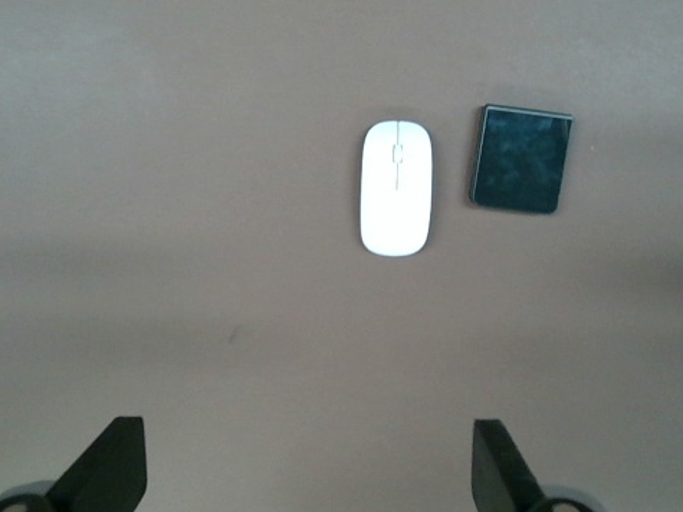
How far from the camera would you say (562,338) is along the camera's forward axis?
492 millimetres

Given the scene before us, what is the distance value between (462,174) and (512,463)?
0.369m

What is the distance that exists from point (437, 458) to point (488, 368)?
0.318 feet

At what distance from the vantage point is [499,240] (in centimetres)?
47.9

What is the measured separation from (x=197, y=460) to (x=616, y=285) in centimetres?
41.3

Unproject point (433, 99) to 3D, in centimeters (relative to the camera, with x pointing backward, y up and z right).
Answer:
(-46.1, 13.0, 7.7)

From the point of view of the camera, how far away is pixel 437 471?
520mm

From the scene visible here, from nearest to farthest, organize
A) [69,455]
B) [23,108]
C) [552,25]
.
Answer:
[552,25], [23,108], [69,455]

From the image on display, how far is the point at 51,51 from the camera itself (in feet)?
1.533

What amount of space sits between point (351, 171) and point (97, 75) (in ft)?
0.762

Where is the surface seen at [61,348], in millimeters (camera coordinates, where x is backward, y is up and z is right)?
(-516, -86, -259)

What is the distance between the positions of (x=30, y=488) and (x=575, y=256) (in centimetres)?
55.5

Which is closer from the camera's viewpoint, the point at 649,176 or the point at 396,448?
the point at 649,176

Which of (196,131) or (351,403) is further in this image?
(351,403)

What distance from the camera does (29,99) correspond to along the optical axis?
47.6 cm

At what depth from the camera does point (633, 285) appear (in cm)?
48.1

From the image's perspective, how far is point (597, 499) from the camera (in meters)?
0.518

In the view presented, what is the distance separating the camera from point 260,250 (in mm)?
491

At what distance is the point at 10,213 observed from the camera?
0.495 m

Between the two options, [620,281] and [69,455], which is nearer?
[620,281]

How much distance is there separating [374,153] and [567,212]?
173mm

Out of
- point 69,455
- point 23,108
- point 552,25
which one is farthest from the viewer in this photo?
point 69,455

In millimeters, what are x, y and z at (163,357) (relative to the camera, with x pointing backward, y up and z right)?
(-513, -93, -163)
